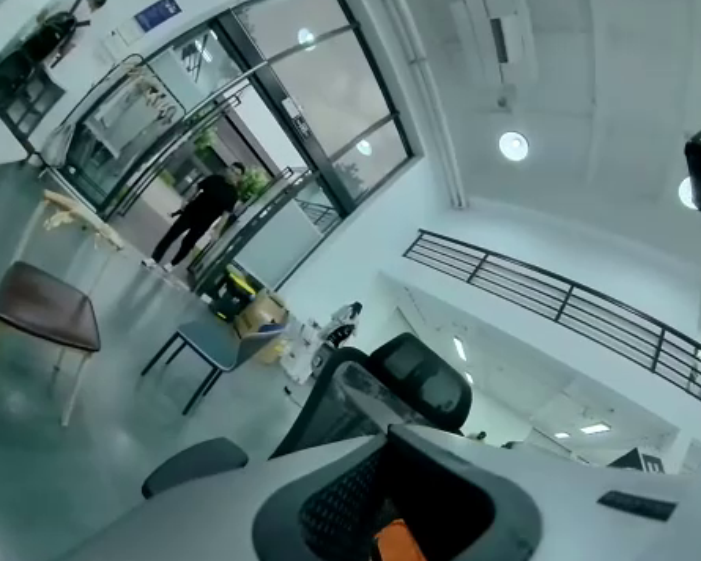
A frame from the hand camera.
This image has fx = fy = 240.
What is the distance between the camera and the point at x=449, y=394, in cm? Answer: 65.8 cm
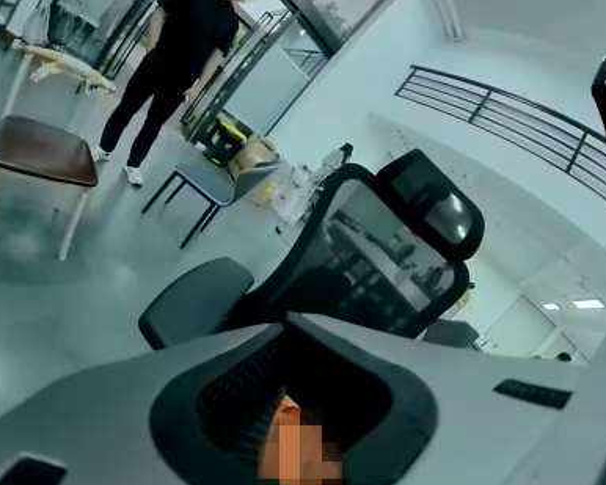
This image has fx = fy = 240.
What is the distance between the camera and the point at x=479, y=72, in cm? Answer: 275.8 cm
